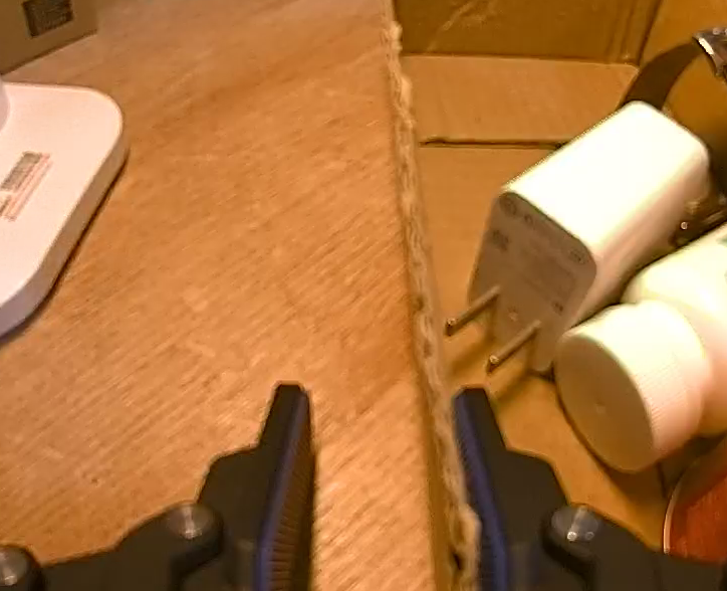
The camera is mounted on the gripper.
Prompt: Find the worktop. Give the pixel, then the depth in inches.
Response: <198, 226>, 6.8 inches

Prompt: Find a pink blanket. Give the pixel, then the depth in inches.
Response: No pink blanket in view

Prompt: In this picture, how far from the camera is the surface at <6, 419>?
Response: 5.2 inches

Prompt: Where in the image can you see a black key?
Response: Not in the image

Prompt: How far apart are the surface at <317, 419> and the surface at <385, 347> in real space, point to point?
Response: 1.0 inches

